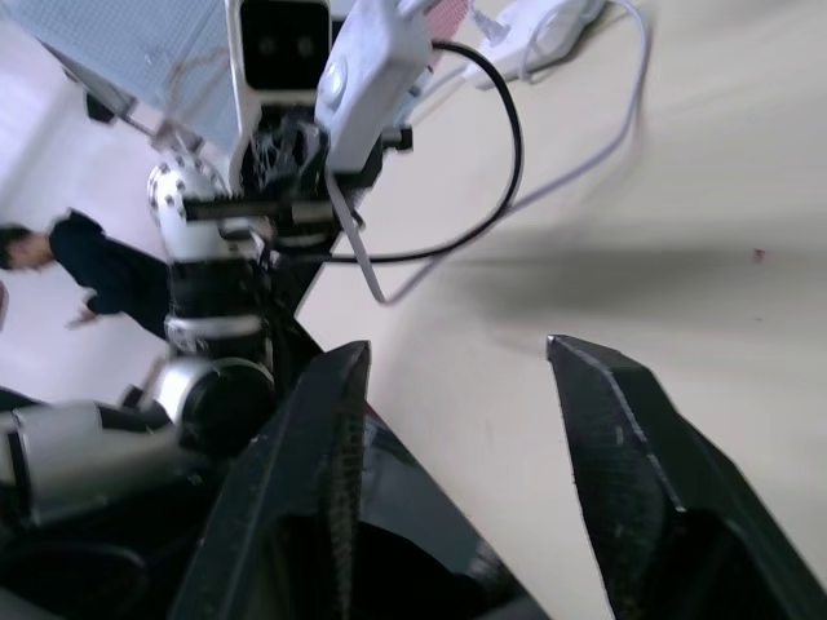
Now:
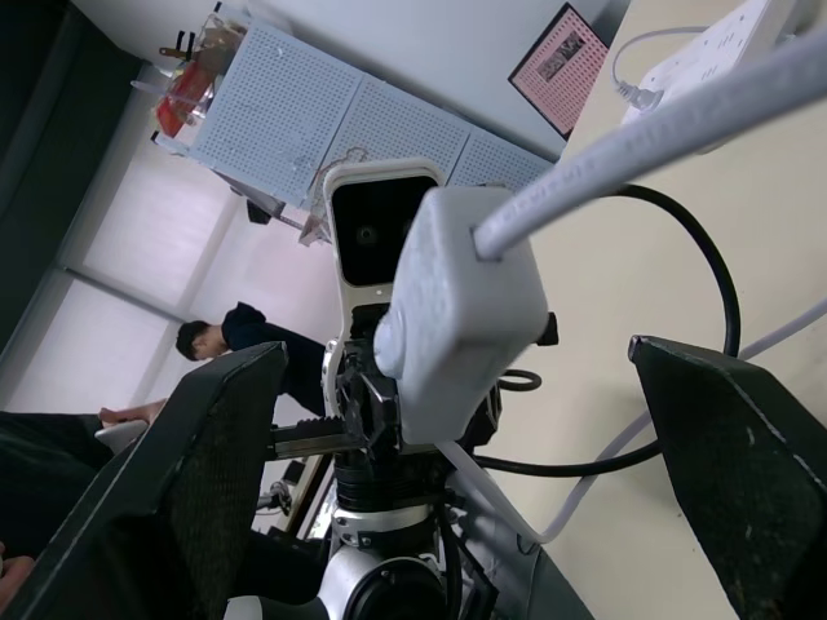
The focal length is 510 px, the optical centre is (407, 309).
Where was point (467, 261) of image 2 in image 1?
moved
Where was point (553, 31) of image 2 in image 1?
out of view
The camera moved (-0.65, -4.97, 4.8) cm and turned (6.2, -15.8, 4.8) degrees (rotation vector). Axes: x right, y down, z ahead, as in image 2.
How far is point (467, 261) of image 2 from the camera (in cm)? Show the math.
Match in image 1: it moved, so can't triangulate
Depth ≈ 6.8 cm
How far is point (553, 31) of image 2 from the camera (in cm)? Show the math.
Match in image 1: out of view, so can't triangulate
Depth ≈ 108.4 cm
